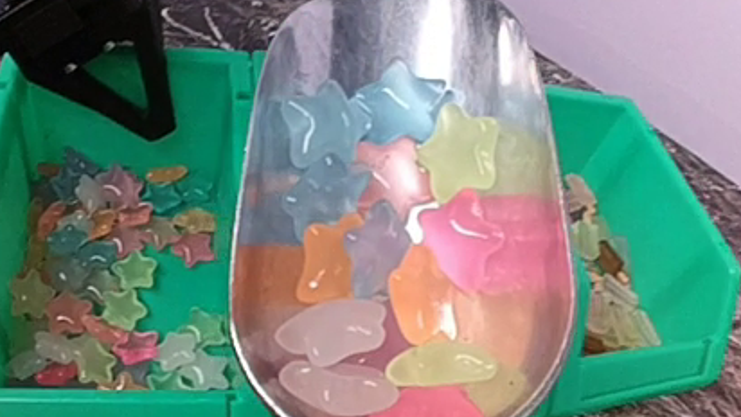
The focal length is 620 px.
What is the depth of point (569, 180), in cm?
39.9
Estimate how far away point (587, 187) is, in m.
0.396
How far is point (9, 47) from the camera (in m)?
0.203
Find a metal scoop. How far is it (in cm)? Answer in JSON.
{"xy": [486, 308], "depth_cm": 9.6}
